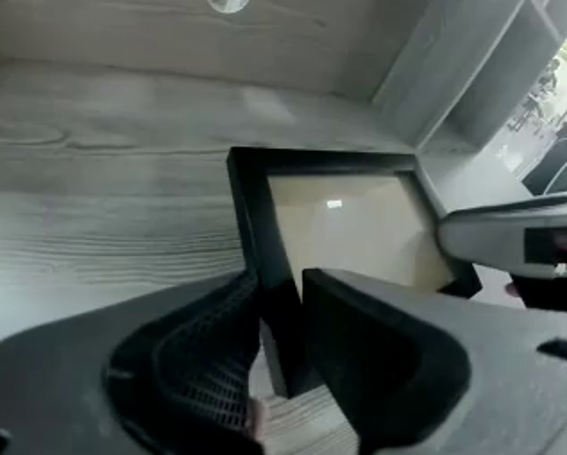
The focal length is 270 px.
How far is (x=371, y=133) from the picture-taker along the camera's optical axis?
14.36 inches

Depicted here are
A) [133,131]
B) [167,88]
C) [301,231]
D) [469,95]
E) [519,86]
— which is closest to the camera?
[301,231]

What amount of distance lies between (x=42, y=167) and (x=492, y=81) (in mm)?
733

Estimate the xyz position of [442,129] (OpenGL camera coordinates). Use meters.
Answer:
(0.331, 0.181, -0.484)

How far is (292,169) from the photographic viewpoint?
0.434ft

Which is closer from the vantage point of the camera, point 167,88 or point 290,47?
point 167,88

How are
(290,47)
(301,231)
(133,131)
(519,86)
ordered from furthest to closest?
(519,86)
(290,47)
(133,131)
(301,231)

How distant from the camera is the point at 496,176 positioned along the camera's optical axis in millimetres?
460

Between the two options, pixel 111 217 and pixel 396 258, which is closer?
pixel 396 258

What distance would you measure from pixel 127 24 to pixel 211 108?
0.137 m

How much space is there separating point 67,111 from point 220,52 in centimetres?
19.1

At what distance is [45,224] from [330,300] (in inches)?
7.03

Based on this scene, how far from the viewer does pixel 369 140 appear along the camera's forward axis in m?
0.352

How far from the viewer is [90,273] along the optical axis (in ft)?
0.487

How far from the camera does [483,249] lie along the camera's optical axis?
138 millimetres

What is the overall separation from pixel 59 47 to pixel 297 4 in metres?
0.292

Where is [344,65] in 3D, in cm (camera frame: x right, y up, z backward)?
(9.7, 24.1, -35.4)

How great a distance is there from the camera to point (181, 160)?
219 millimetres

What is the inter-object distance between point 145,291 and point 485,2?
47.6cm

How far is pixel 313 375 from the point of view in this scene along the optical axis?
0.122 m

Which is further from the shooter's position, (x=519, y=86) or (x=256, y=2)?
(x=519, y=86)

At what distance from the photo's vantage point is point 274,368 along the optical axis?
0.123m

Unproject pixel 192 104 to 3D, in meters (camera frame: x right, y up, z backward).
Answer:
(-0.101, 0.129, -0.262)
